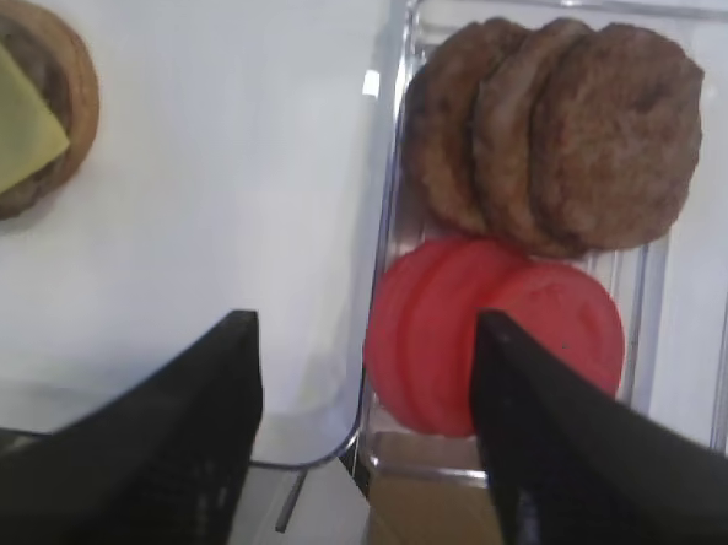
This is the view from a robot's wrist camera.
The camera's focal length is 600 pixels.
- My hand camera: how far up or down to the cheese slice near (x=17, y=134) from my aim, in mm? A rough figure will do.
- Up: 16 millimeters.
- Where does the cheese slice near (x=17, y=134) sit laterally compared with the fingertips, in mm? A rough figure will do.
- Left: 137 millimeters.
- tcp to the cheese slice near (x=17, y=134) along the approach axis, how far
Answer in mm. A rough figure will do.
- About 131 millimeters.
